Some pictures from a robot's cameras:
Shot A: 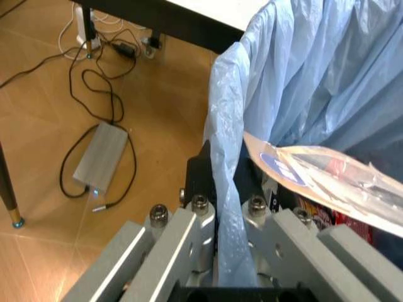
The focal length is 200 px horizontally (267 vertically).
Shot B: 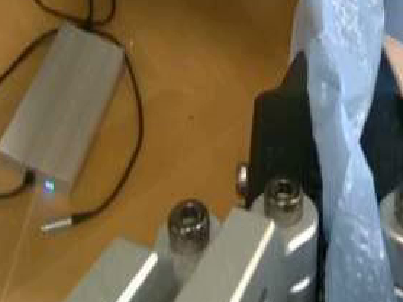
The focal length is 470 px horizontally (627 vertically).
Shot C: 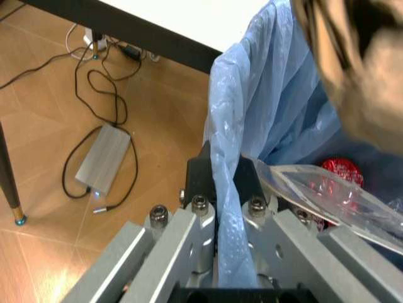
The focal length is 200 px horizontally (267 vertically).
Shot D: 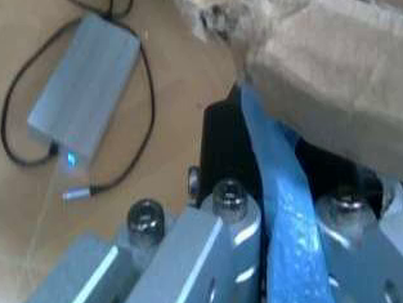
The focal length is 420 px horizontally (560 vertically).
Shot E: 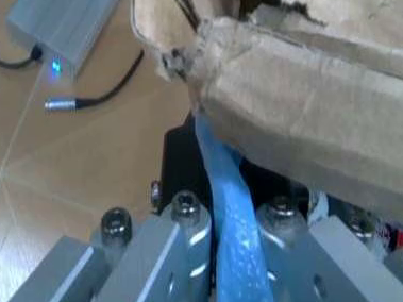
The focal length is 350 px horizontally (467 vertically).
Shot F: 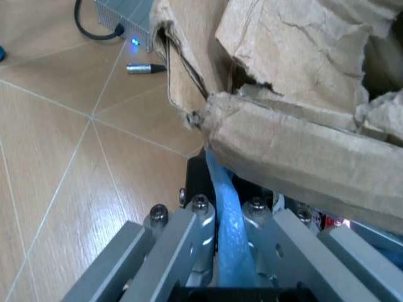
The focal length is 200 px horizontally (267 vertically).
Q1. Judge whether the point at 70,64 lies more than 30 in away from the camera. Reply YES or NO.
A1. NO

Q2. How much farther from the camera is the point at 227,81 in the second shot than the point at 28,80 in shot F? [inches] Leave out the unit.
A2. 27.3

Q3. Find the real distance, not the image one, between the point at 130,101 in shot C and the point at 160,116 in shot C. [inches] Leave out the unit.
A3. 7.0

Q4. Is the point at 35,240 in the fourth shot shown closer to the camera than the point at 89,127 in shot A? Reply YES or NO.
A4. YES

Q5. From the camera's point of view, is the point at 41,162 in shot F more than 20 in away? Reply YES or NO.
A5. NO

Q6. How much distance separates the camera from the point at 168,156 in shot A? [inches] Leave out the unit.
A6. 41.4

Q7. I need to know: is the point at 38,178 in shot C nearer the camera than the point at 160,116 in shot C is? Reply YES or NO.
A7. YES

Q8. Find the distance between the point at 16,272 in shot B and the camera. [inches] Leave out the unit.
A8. 34.7

